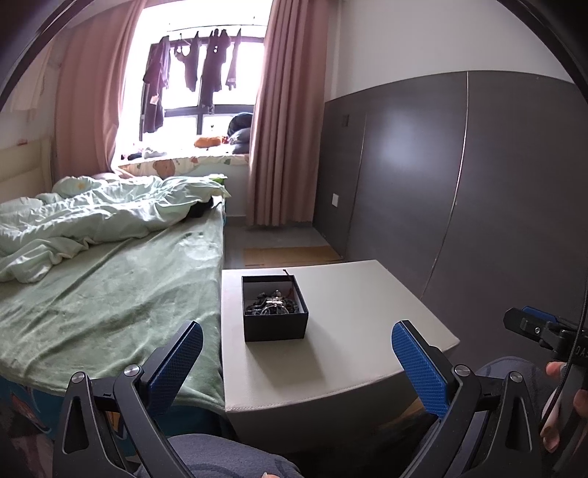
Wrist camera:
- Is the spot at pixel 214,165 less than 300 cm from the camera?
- Yes
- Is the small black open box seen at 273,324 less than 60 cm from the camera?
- Yes
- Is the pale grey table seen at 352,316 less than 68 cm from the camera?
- Yes
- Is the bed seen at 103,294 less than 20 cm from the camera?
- No
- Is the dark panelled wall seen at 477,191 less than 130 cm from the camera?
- Yes
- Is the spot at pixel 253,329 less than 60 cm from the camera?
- Yes
